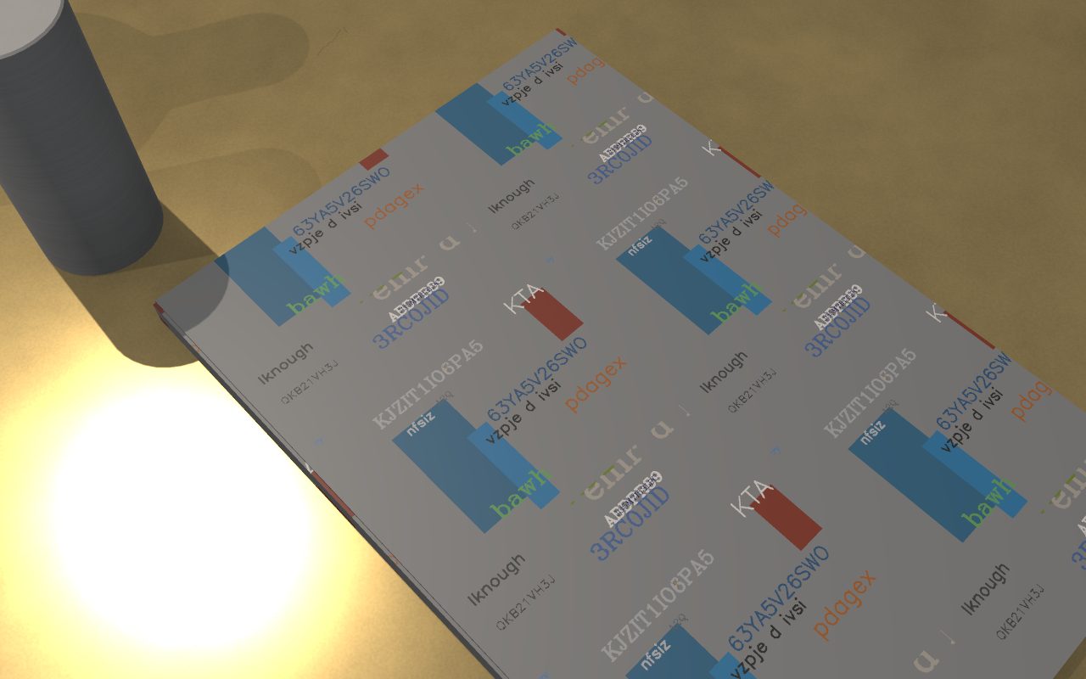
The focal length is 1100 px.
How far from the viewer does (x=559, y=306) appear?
319mm

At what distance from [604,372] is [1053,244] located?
6.02 inches

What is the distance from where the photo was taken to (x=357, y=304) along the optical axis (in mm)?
319

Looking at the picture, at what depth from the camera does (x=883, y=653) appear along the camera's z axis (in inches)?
10.53

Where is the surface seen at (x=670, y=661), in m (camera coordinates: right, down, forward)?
(0.031, 0.078, 0.266)

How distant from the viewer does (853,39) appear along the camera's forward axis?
392mm

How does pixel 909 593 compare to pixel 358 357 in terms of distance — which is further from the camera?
pixel 358 357

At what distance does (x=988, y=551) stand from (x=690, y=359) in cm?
9.2

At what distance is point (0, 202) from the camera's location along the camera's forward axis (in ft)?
1.145

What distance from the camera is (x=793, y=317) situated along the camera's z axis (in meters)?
0.318

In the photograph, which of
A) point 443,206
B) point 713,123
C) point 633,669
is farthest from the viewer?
point 713,123

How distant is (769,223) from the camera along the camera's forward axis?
1.103 ft

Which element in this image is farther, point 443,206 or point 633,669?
point 443,206

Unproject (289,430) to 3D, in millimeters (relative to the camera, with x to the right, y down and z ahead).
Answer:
(-69, 25, 297)

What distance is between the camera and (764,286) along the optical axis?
0.324m

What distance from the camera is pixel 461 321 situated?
1.038 feet

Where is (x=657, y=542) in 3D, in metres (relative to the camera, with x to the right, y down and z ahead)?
(0.030, 0.052, 0.282)

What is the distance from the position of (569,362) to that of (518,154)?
7.8cm

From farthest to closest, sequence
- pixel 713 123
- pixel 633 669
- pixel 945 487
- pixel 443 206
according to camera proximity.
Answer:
pixel 713 123
pixel 443 206
pixel 945 487
pixel 633 669

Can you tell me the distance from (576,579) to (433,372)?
0.071 m

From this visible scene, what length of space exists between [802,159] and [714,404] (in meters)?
0.104

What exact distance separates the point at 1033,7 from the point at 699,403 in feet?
0.717
